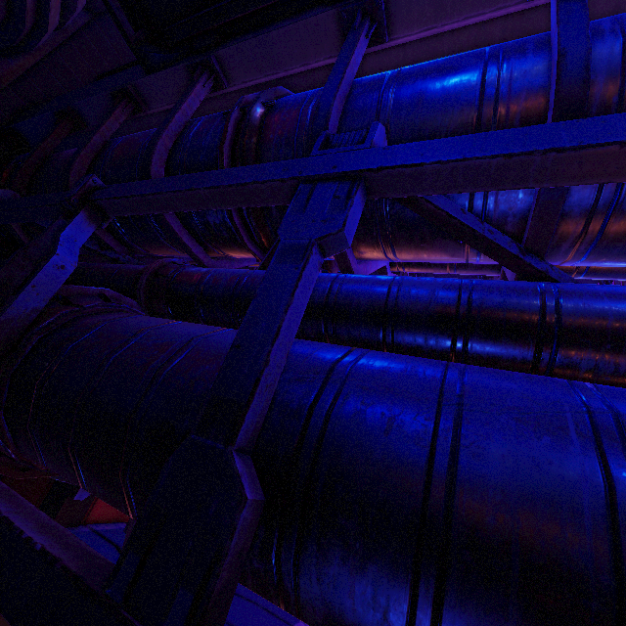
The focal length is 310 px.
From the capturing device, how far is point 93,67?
7.46m

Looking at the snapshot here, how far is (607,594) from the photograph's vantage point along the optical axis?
2.67ft

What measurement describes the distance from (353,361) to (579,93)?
6.12 feet

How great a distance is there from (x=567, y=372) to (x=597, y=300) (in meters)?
0.46

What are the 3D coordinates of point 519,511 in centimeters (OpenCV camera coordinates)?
(63, 60, 95)

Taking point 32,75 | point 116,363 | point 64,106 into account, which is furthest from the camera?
point 32,75

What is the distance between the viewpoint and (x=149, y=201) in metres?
2.51

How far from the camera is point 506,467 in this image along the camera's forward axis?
1.02 m

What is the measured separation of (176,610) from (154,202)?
252cm

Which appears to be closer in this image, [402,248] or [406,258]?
[402,248]

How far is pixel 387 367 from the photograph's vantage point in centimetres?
151

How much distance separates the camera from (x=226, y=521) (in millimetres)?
984

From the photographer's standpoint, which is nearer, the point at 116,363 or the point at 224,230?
the point at 116,363

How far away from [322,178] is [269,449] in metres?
1.44

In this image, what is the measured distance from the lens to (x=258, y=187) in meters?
2.00

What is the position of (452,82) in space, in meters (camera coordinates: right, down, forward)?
(0.98, -1.63, 2.21)

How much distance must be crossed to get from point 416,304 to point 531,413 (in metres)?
1.21

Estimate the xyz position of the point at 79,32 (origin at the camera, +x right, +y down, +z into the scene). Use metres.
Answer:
(-5.35, -6.42, 7.17)

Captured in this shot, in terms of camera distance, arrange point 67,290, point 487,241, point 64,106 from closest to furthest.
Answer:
point 487,241, point 67,290, point 64,106

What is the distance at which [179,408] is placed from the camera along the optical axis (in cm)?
159

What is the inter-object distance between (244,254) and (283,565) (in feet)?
10.7

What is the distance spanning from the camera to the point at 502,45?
221 centimetres

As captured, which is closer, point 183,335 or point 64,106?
point 183,335
